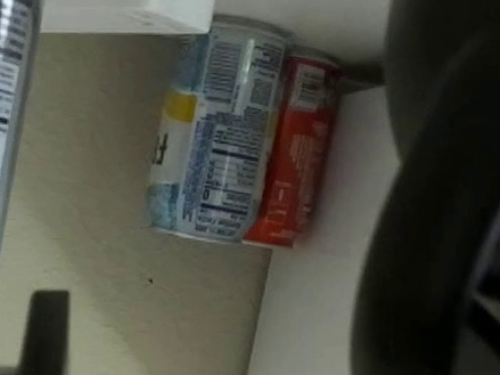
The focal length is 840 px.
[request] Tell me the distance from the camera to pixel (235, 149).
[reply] The estimated depth of pixel (235, 149) from the camera is 45.5 centimetres.
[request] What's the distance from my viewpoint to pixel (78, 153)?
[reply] The scene depth at pixel (78, 153) is 53.8 centimetres.
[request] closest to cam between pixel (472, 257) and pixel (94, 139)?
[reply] In this photo, of pixel (472, 257) and pixel (94, 139), the one closer to the camera is pixel (472, 257).
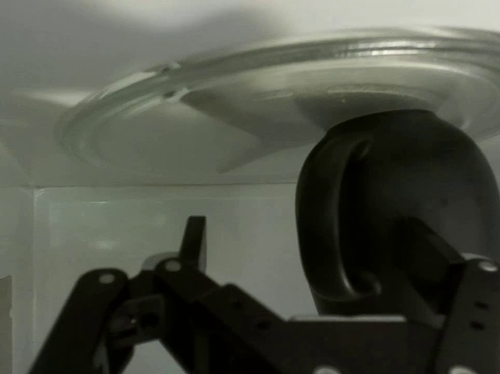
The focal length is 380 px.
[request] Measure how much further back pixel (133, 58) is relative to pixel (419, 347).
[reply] The range offset of pixel (133, 58) beyond pixel (419, 347) is 3.5 centimetres.
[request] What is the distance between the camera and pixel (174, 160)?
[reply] As far as I can tell, pixel (174, 160) is 27.2 centimetres from the camera.
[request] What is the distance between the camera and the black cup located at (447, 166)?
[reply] The range from the camera to the black cup located at (447, 166) is 17.6 centimetres.
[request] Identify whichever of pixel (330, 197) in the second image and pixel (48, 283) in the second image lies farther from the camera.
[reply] Of the two, pixel (330, 197) in the second image and pixel (48, 283) in the second image, the farther is pixel (48, 283) in the second image.
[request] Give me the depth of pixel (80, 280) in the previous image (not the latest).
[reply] The estimated depth of pixel (80, 280) in the previous image (not the latest) from the camera is 54.7 centimetres.
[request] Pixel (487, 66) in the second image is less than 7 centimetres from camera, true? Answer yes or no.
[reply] No.
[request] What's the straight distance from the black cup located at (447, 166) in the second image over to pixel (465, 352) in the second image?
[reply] The distance separating the black cup located at (447, 166) in the second image and pixel (465, 352) in the second image is roughly 11.7 centimetres.
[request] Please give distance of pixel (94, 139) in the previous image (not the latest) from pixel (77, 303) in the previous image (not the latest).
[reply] From pixel (94, 139) in the previous image (not the latest) to pixel (77, 303) in the previous image (not the latest) it is 11.1 centimetres.
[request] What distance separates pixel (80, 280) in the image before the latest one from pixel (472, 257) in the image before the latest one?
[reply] A string stretched from pixel (80, 280) in the image before the latest one to pixel (472, 257) in the image before the latest one would measure 45.6 centimetres.
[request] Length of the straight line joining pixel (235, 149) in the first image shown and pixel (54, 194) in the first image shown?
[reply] The direct distance between pixel (235, 149) in the first image shown and pixel (54, 194) in the first image shown works out to 14.3 centimetres.
